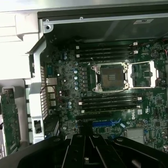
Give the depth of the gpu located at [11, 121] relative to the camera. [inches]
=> Approx. 12.0 inches
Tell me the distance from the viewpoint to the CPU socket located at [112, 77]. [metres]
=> Approx. 0.356 metres
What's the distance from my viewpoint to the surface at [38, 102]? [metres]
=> Approx. 0.199 metres
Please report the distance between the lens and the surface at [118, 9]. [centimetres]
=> Approx. 20.6 centimetres
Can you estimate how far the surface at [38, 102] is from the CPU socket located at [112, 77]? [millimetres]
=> Approx. 214 millimetres
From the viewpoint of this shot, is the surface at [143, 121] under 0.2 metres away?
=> No
